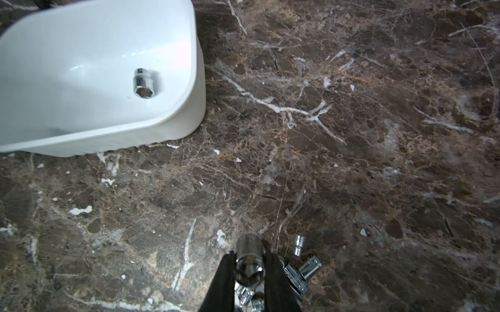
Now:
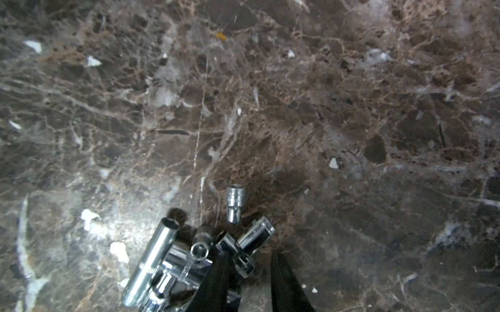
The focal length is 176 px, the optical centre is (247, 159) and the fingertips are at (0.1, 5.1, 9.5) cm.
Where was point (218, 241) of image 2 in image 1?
[285, 266]
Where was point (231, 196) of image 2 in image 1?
[297, 240]
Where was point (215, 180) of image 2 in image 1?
[287, 227]
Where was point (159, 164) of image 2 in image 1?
[259, 213]
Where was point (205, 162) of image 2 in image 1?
[283, 216]
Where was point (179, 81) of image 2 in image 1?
[275, 172]
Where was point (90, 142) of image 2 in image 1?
[229, 196]
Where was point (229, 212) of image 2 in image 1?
[295, 249]
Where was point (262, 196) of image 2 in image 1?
[314, 243]
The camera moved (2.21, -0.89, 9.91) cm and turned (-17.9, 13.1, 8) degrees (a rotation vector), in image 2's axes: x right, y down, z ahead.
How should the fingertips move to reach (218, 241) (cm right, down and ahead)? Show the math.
Match in image 1: (285, 266)
Lens distortion: small, but non-square pixels can throw off triangulation
Depth ≈ 10.2 cm
Right of the camera ≈ -1.7 cm
Down from the camera ≈ 4.4 cm
Offset = (right, down, depth) − fingertips = (-1.7, 4.4, 10.2) − (0.1, 5.1, 9.5) = (-1.8, -0.7, 0.7) cm
If I closed now, would that point be between the fingertips? maybe
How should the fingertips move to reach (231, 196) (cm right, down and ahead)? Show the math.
Match in image 1: (297, 240)
Lens distortion: small
With the camera's turn undone = (297, 240) rotated by (17.9, -13.1, -8) degrees = (259, 174)
Parallax in x = 259 − 231 = 28 px
Pixels from centre = 259 − 247 = 12 px
Depth = (focal length × move right − pixels from centre × move ahead) / parallax = (176 × 2.21 − 12 × 9.91) / 28 = (388.96 − 118.92) / 28 = 270.04 / 28 = 9.6 cm
Right of the camera = (x − centre x) × depth / focal length = (231 − 247) × 9.6 / 176 = -0.9 cm
Down from the camera = (y − centre y) × depth / focal length = (196 − 159) × 9.6 / 176 = 2.0 cm
Offset = (right, down, depth) − fingertips = (-0.9, 2.0, 9.6) − (0.1, 5.1, 9.5) = (-1.0, -3.1, 0.1) cm
If I closed now, would that point be between the fingertips? no
